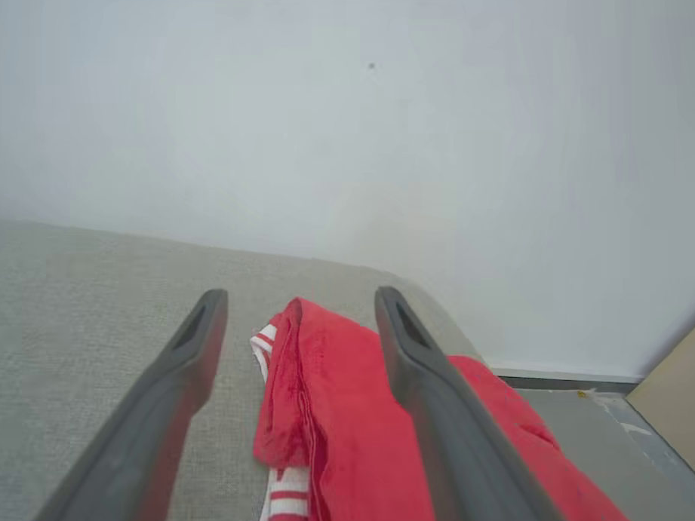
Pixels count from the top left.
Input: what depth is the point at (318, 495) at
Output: Approximately 15.3 centimetres
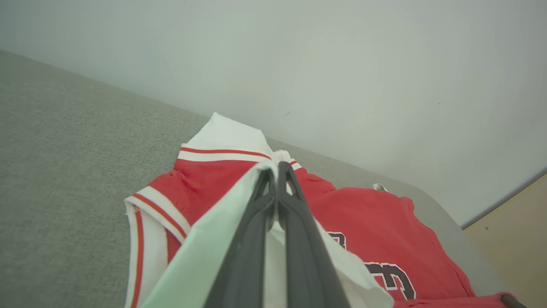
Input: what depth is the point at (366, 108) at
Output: Approximately 54.5 centimetres
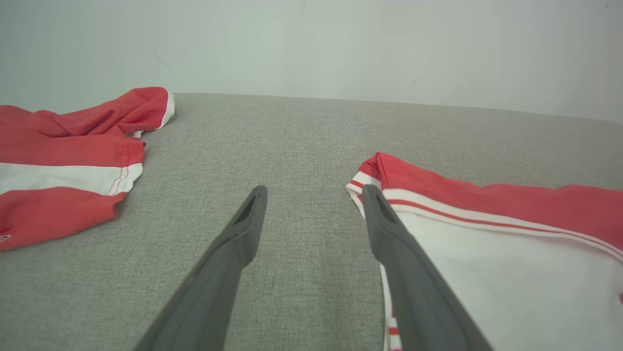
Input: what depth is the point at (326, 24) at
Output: Approximately 48.6 centimetres
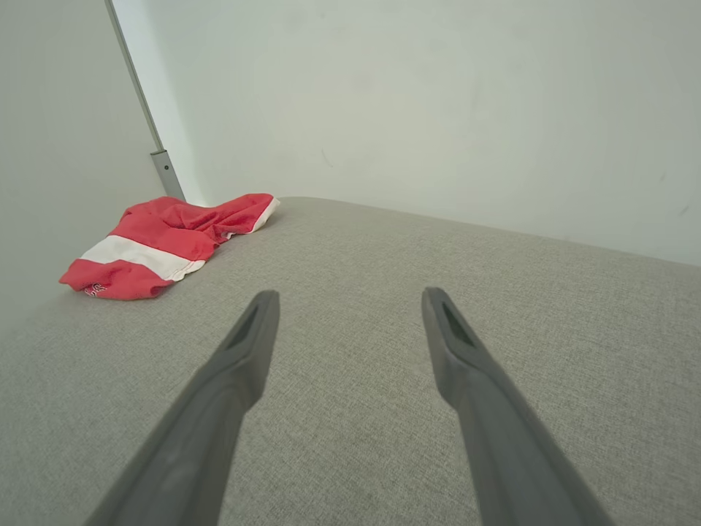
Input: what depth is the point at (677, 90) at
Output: Approximately 37.9 centimetres
